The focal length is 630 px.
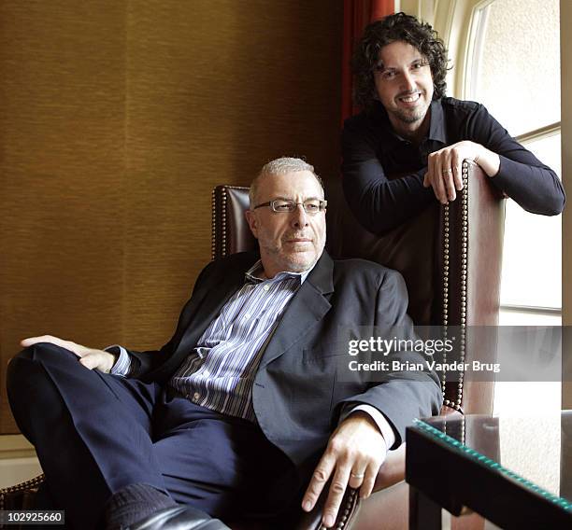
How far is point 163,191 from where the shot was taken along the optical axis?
9.40ft

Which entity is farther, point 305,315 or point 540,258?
point 540,258

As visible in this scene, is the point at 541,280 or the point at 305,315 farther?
the point at 541,280

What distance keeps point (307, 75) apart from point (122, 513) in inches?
94.8

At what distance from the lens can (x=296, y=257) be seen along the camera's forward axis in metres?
1.71

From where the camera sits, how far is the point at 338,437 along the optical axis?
118cm

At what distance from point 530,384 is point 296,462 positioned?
1.06 m

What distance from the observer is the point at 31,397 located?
135 centimetres

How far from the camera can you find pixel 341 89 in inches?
121

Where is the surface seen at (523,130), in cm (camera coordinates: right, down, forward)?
(83, -47, 220)

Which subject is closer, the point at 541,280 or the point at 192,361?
the point at 192,361

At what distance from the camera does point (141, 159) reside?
111 inches

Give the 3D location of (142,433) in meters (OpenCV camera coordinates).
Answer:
(-0.30, 0.35, 1.31)

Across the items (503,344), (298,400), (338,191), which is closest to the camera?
(298,400)

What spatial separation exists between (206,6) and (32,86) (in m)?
0.86

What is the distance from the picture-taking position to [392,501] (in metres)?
1.30

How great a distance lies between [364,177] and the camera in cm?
187

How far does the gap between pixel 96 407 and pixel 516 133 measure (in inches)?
67.5

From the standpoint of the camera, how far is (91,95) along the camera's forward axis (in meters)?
2.76

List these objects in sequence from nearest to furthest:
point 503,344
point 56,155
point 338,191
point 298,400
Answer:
point 298,400
point 503,344
point 338,191
point 56,155

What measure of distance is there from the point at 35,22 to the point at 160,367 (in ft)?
5.84

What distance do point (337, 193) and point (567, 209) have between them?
0.72 m

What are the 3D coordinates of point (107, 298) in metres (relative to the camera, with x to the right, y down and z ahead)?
(-0.80, 0.15, 2.81)
